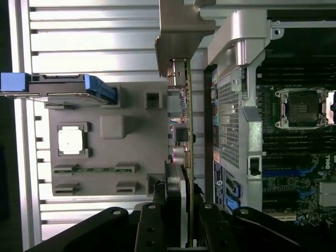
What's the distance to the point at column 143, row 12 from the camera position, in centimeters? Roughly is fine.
38 centimeters, roughly.

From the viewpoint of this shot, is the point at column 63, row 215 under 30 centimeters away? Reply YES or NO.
NO

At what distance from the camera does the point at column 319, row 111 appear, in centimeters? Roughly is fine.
37 centimeters, roughly.

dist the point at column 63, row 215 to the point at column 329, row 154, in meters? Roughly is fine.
approx 0.51 meters

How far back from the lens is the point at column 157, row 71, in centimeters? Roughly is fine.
I'd say 39 centimeters.

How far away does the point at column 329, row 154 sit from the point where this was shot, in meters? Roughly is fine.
Roughly 0.38 meters from the viewpoint.

